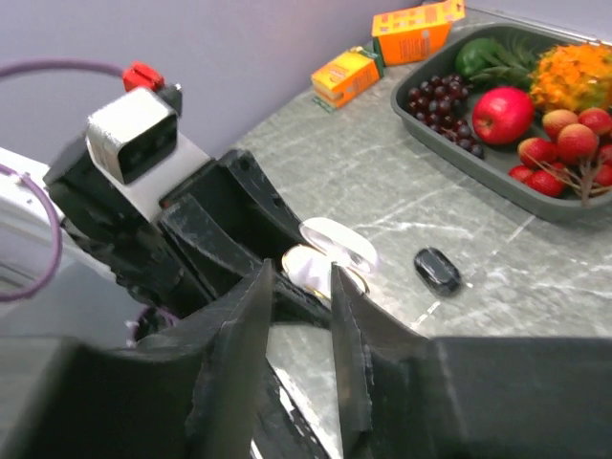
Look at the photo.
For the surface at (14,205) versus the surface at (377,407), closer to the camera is the surface at (377,407).
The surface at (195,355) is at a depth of 6.2 centimetres.
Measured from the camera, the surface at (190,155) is 23.9 centimetres away.
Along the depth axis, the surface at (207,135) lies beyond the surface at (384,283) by 25.7 centimetres.
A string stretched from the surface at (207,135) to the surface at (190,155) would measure 55.2 centimetres.
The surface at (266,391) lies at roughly 46.6 centimetres from the camera.
